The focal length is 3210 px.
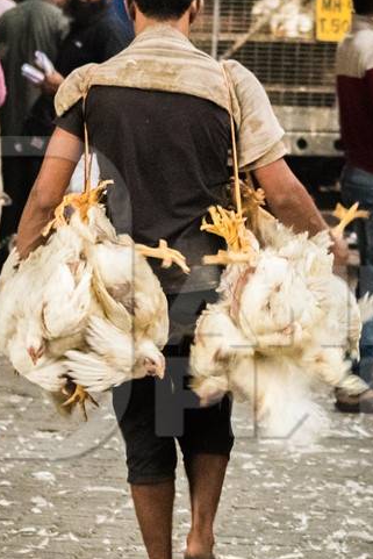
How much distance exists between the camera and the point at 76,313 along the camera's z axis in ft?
33.6

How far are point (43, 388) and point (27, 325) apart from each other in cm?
23

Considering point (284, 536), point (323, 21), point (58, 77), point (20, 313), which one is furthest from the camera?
point (323, 21)

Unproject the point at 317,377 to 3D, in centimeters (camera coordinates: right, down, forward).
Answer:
(43, 32, 1049)

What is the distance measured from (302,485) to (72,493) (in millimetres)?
1117

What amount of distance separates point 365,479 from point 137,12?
15.4 feet

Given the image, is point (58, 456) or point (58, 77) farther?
point (58, 77)

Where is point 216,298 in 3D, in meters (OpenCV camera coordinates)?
(0.10, 0.06, 10.76)

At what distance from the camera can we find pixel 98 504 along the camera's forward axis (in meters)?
14.1

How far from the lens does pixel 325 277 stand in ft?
34.8

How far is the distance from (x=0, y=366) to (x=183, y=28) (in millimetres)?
9661

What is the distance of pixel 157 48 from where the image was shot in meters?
10.8

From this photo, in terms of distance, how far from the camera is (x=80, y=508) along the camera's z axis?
551 inches

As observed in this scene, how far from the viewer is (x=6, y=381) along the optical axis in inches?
767

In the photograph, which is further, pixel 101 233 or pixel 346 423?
pixel 346 423

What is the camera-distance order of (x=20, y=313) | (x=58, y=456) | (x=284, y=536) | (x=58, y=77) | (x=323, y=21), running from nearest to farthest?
(x=20, y=313) → (x=284, y=536) → (x=58, y=456) → (x=58, y=77) → (x=323, y=21)

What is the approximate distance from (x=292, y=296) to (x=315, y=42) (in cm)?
1995

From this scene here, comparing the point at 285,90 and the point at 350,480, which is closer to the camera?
the point at 350,480

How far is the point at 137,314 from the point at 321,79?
2020 cm

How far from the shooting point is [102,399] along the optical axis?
63.6ft

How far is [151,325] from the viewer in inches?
413

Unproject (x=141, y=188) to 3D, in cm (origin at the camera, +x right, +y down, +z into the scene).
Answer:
(-15, -30, 1071)

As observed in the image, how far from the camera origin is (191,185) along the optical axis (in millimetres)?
10699
